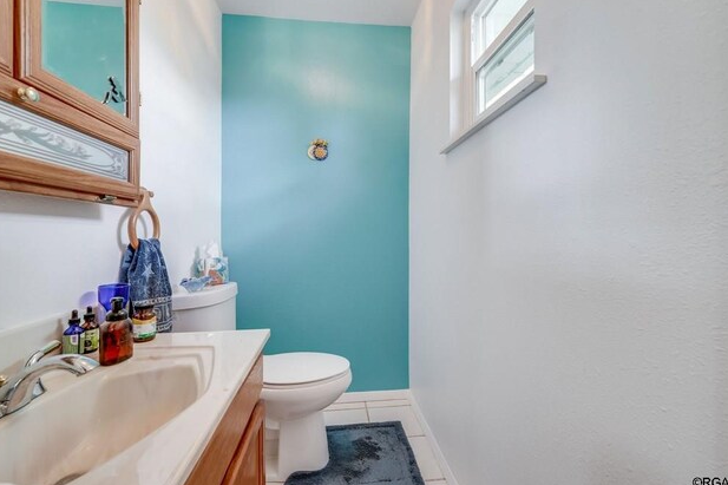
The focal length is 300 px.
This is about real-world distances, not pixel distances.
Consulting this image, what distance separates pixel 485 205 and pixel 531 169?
10.3 inches

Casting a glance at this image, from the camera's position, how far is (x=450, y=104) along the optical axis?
54.2 inches

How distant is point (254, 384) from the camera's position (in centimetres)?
85

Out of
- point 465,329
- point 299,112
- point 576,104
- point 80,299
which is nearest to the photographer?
point 576,104

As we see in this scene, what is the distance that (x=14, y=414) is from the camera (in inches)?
21.0

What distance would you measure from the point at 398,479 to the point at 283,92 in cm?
222

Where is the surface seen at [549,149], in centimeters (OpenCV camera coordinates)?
(44, -22, 71)

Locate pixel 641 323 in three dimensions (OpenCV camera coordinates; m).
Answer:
(0.45, 0.13, 0.50)

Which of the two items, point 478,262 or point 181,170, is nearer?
point 478,262

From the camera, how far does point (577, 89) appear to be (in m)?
0.62

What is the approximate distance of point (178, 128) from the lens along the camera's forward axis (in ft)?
4.68

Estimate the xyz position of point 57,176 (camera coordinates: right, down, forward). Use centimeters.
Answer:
(-69, -15, 68)

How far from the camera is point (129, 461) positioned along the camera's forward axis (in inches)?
16.6

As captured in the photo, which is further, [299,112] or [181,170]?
[299,112]

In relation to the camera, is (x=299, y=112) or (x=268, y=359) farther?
(x=299, y=112)

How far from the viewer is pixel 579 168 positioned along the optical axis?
2.04 feet

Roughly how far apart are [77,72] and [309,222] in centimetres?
132

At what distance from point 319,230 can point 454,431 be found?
1321mm

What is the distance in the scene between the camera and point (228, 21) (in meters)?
1.93

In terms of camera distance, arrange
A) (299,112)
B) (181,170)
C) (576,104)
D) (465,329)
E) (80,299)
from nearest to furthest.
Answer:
(576,104) → (80,299) → (465,329) → (181,170) → (299,112)

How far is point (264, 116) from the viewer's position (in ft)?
6.44

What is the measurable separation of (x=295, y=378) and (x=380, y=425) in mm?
722
